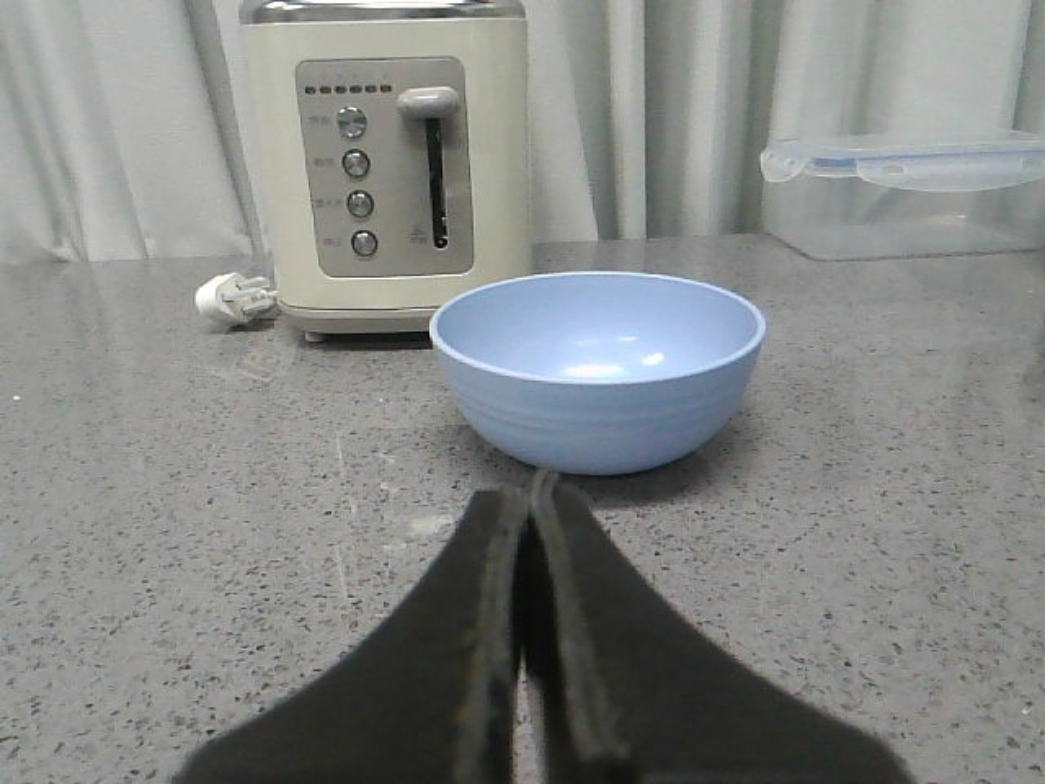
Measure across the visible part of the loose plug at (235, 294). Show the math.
Physical span ≈ 3.2 cm
Endpoints: (235, 273), (235, 324)
Span in the image = 324 − 273 = 51 px
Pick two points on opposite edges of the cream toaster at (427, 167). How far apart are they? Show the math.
Physical span ≈ 13.9 cm
Endpoints: (262, 171), (526, 165)
Span in the image = √((526 − 262)² + (171 − 165)²) = 264 px
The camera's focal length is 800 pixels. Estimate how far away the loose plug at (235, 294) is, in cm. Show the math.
Depth = focal length × physical span / span in the image = 800 × 3.2 / 51 = 50.2 cm
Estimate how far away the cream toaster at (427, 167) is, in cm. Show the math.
Depth = focal length × physical span / span in the image = 800 × 13.9 / 264 = 42.1 cm
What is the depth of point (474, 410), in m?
0.294
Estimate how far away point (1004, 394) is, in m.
0.375
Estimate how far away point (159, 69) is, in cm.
62.0
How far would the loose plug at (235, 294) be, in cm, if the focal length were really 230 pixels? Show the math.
Depth = focal length × physical span / span in the image = 230 × 3.2 / 51 = 14.4 cm
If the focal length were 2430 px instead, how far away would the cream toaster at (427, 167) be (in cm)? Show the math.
Depth = focal length × physical span / span in the image = 2430 × 13.9 / 264 = 127.9 cm
